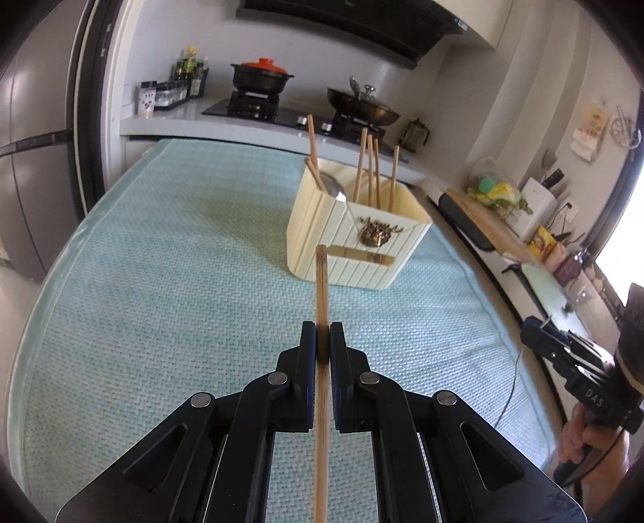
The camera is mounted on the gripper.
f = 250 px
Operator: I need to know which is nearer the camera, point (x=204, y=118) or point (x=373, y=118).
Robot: point (x=204, y=118)
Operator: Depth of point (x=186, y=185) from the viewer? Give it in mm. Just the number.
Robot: 395
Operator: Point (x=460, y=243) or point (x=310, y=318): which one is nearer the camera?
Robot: point (x=310, y=318)
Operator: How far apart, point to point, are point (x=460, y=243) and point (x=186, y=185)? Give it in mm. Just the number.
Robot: 680
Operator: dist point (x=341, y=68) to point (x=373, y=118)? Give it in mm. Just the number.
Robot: 426
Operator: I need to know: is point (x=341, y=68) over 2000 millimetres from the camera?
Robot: Nope
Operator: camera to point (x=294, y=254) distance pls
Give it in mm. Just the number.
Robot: 304
